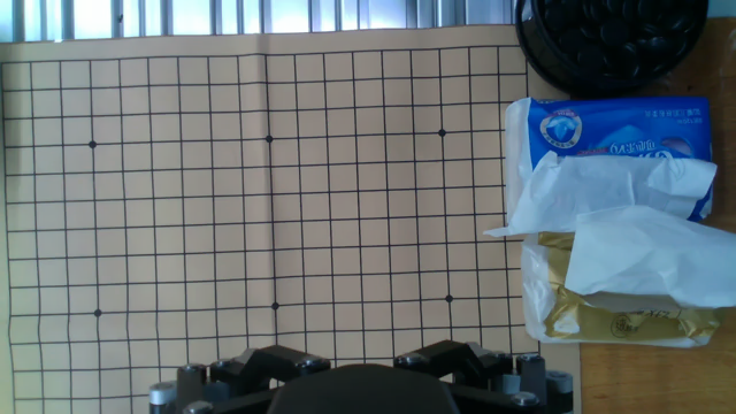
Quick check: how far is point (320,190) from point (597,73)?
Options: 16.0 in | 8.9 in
8.9 in
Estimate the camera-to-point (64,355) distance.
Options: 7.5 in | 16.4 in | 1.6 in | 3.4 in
16.4 in
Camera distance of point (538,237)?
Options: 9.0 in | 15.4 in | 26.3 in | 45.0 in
15.4 in
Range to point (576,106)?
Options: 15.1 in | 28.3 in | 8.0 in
15.1 in
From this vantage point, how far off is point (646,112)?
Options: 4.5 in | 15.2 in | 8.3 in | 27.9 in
15.2 in
